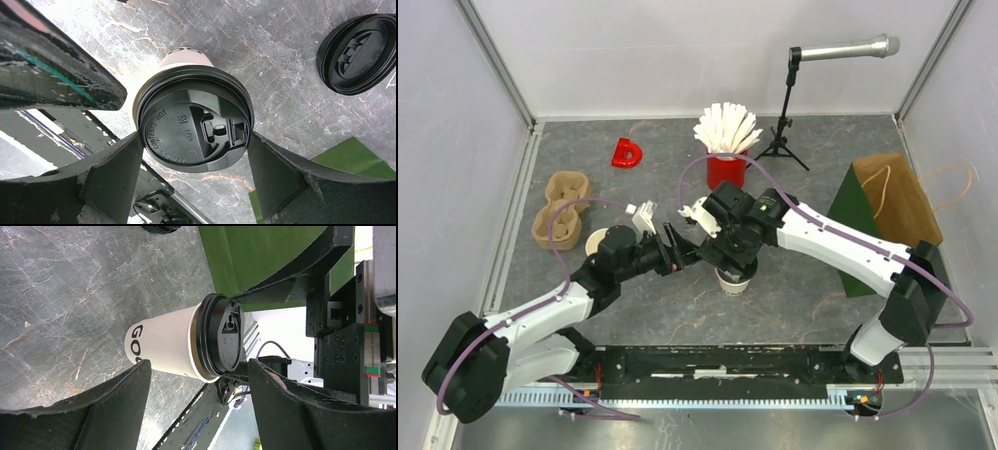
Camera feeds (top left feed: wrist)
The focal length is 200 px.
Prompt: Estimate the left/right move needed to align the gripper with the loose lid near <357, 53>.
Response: Right: 19 cm.

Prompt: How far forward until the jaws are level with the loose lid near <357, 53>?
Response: 12 cm.

